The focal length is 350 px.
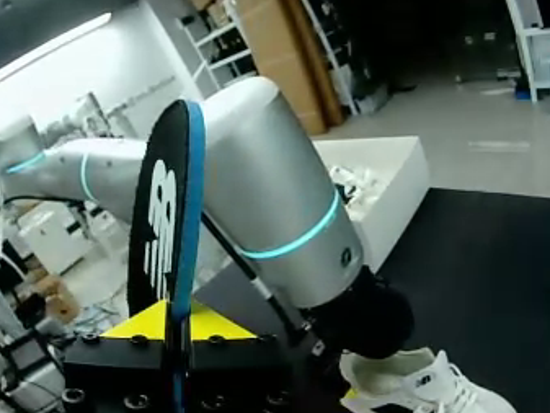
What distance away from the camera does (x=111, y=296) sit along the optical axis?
2.588m

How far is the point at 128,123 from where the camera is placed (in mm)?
3685

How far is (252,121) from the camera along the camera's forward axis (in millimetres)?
231

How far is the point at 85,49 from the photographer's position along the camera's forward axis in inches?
152.42

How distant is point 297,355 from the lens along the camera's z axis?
582 millimetres

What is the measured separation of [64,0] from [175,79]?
2035mm

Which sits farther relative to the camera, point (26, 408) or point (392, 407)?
point (26, 408)

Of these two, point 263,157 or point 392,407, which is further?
point 392,407

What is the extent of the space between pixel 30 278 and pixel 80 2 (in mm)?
3855

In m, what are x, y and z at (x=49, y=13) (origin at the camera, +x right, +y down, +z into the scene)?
(-2.918, -2.660, 3.425)

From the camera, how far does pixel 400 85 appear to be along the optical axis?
12.152 ft

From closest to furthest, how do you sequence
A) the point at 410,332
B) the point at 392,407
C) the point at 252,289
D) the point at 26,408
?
the point at 410,332 < the point at 392,407 < the point at 252,289 < the point at 26,408

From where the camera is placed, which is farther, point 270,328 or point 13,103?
point 13,103

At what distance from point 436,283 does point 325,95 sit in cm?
325.1

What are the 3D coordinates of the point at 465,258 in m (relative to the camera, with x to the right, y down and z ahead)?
(0.382, 0.105, 0.600)

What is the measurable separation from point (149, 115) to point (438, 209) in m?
4.359

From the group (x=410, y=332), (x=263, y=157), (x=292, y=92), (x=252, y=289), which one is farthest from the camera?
(x=292, y=92)

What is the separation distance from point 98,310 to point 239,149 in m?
2.525

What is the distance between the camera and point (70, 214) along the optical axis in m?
3.329

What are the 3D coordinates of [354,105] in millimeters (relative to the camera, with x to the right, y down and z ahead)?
(915, -1066, 3620)

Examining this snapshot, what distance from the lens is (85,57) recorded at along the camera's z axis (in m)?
3.880

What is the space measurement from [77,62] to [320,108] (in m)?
3.254

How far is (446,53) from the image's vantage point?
3.755m
